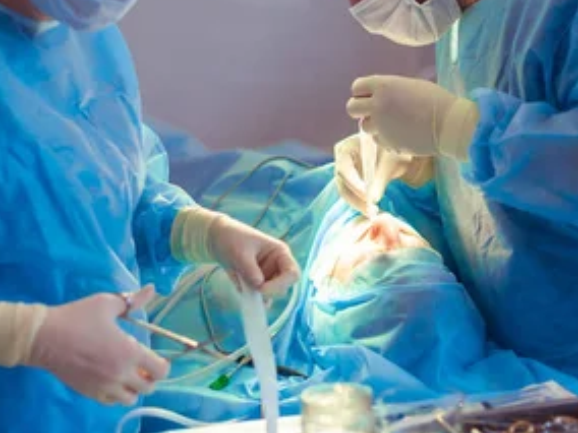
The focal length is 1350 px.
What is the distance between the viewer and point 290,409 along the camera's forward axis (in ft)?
6.12

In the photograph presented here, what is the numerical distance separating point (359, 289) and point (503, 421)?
67 cm

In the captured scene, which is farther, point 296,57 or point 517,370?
point 296,57

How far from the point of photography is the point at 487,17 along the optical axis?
2.18m

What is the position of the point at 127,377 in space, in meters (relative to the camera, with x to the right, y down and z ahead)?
(-0.19, 0.19, 1.58)

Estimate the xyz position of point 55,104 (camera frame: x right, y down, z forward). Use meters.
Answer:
(-0.31, -0.15, 1.79)

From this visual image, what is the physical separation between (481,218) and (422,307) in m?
0.22

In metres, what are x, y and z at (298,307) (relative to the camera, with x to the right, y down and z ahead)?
(0.02, 0.16, 2.35)

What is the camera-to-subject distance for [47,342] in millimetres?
1550

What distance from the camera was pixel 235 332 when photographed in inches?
95.4

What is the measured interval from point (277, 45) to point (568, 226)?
159cm

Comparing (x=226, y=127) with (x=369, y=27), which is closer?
(x=369, y=27)

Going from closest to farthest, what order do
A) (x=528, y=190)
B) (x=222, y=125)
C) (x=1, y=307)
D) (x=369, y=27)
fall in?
(x=1, y=307)
(x=528, y=190)
(x=369, y=27)
(x=222, y=125)

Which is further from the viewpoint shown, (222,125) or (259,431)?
(222,125)

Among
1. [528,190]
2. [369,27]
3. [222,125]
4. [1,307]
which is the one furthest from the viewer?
[222,125]

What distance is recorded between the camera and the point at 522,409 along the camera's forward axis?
1592 mm

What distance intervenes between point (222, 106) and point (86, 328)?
194cm

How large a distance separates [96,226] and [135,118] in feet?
0.81

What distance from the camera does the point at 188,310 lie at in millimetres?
2472

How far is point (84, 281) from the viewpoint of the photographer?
1780 mm

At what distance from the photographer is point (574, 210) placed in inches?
74.3

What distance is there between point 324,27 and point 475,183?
160 cm

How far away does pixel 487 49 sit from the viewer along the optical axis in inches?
86.1
